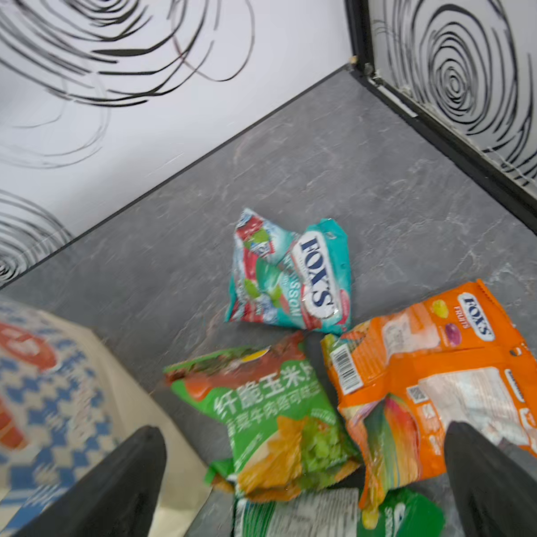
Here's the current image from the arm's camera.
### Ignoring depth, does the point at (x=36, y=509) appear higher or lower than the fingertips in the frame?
Lower

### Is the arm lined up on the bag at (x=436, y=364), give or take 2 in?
No

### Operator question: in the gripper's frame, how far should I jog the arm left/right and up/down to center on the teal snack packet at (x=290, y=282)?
Left: 0.4 in, then down: 2.3 in

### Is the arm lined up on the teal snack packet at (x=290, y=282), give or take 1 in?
No

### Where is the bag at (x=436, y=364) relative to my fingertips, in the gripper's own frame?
Right: 4.0 in, then down: 3.0 in, then forward: 4.3 in

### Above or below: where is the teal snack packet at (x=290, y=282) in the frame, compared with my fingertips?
Above

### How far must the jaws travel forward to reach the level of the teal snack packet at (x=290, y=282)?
7.6 in

